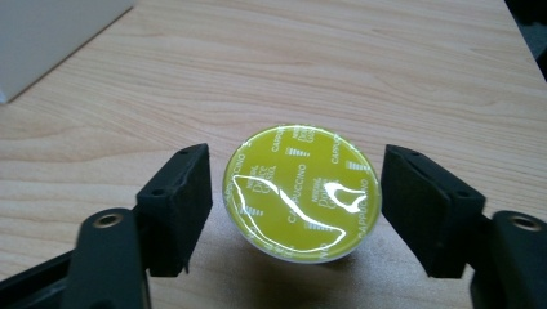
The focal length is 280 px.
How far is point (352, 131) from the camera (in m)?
0.159
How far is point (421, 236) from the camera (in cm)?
7.7
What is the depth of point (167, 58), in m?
0.192
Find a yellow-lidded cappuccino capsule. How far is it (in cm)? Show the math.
Location: (302, 195)
Endpoints: (231, 158), (371, 228)
Span in pixels = √((371 - 231)² + (228 - 158)²) = 157 px
Physical span ≈ 4.9 cm
Depth = focal length · physical span / span in pixels = 280 · 4.9 / 157 = 8.7 cm
